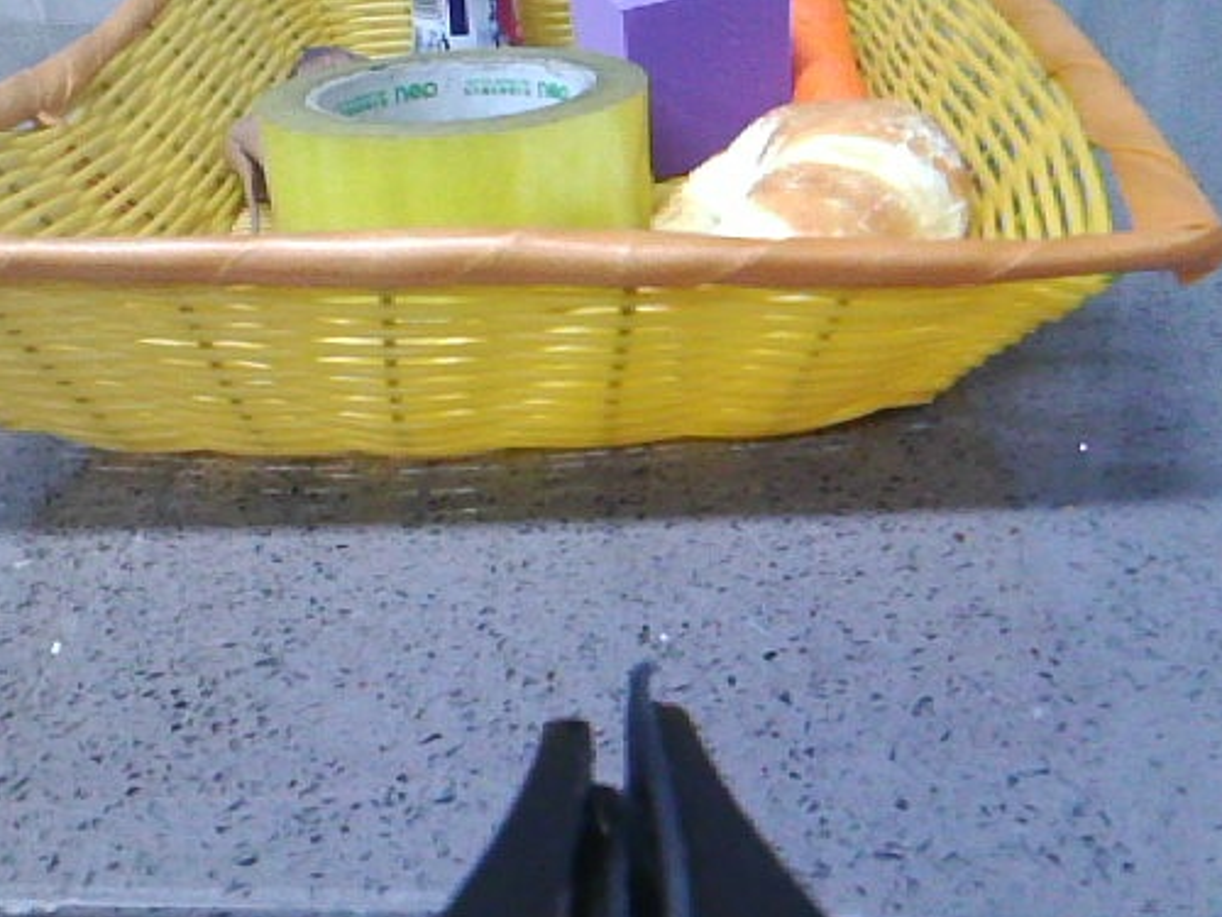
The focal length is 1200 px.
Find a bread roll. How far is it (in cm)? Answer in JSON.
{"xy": [856, 165], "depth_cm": 29.0}
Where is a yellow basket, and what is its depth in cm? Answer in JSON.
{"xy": [30, 248], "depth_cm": 23.4}
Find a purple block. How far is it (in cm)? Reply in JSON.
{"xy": [692, 11], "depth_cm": 39.1}
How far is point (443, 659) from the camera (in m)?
0.224
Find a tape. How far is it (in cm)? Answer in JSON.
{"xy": [514, 138], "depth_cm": 30.0}
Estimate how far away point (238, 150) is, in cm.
40.3
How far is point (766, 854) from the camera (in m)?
0.086
